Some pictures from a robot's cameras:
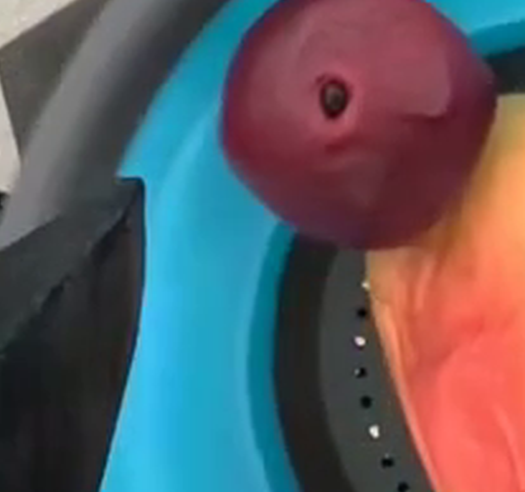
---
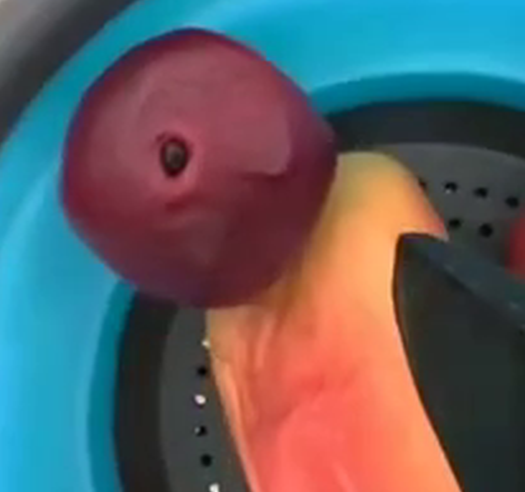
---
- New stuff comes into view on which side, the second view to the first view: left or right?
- Left
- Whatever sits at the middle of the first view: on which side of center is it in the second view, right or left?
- Left
